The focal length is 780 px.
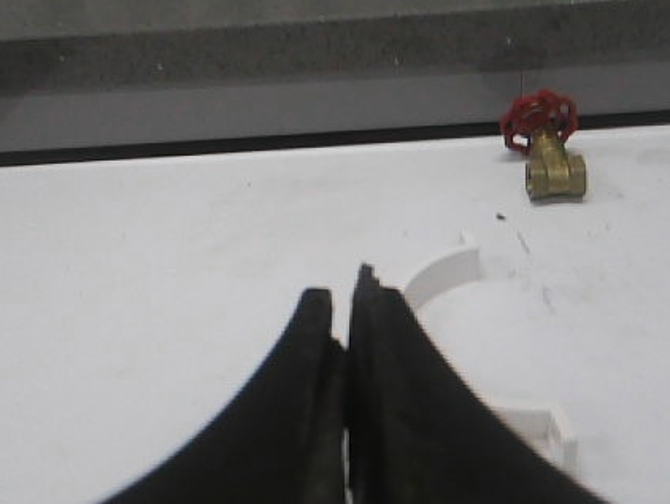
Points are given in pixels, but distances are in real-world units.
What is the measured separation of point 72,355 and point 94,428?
0.055 m

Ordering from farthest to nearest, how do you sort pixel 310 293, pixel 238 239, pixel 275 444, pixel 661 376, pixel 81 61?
pixel 81 61 > pixel 238 239 > pixel 661 376 > pixel 310 293 > pixel 275 444

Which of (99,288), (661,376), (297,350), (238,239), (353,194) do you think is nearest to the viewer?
(297,350)

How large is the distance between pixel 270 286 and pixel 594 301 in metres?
0.170

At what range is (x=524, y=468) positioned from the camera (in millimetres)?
75

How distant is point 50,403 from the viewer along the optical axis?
14.62 inches

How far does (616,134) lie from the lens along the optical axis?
54.8 centimetres

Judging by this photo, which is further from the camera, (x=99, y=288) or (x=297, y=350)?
(x=99, y=288)

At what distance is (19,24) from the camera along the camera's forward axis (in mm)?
562

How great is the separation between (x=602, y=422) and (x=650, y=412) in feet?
0.069

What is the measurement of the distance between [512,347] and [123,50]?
33.8cm

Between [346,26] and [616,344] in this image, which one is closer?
[616,344]

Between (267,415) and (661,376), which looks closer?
(267,415)

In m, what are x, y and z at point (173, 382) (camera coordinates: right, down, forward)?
(-0.075, 0.060, 0.375)

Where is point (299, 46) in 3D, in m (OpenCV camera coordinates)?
(-0.025, -0.142, 0.531)

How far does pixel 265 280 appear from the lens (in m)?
0.437

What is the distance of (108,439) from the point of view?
34.9 centimetres

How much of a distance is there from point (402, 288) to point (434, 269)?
0.095ft

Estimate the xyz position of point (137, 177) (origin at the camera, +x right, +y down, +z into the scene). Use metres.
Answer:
(-0.140, -0.053, 0.556)

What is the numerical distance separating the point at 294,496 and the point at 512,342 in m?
0.323

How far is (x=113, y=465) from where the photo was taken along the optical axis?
1.106ft

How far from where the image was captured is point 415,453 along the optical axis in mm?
76

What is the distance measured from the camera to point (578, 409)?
0.340 metres
